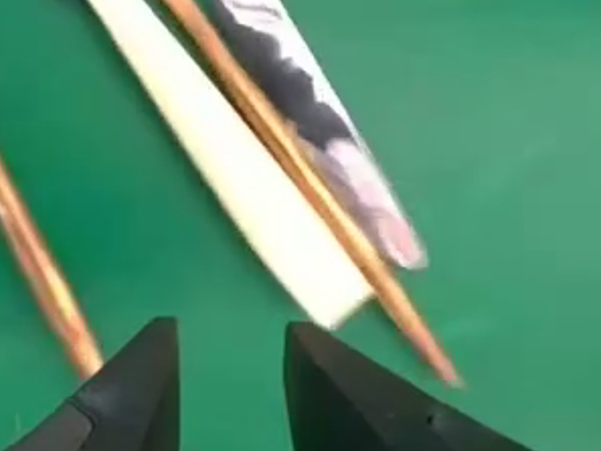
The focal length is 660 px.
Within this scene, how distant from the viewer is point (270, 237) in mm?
181

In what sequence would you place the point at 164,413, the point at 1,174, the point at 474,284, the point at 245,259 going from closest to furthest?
the point at 164,413
the point at 1,174
the point at 245,259
the point at 474,284

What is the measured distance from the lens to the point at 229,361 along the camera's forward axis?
19.2cm

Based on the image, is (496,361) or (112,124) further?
(496,361)

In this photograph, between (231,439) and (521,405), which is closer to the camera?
(231,439)

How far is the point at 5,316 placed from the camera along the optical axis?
16.3 cm

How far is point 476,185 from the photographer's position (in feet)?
0.710

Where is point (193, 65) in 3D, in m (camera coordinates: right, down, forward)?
(-0.028, -0.041, 0.168)

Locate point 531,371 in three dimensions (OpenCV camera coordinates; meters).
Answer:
(0.076, 0.049, 0.239)

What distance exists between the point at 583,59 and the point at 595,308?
8.4cm

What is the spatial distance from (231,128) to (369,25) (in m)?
0.051

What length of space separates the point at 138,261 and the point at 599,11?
6.37 inches

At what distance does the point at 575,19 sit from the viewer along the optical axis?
0.722 ft

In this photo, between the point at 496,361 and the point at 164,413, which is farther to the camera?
the point at 496,361

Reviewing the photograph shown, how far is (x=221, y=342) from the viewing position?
19.0 cm

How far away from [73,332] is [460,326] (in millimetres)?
123

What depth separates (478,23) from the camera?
0.206 metres

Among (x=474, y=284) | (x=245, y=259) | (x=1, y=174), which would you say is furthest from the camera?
(x=474, y=284)

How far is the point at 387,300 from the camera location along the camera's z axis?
20.9 cm

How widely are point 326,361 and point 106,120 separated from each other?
103 mm

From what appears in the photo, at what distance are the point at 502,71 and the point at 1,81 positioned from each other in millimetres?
147

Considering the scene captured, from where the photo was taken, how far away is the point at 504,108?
21.5 centimetres

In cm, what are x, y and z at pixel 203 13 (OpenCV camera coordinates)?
(-2.6, -5.6, 17.0)
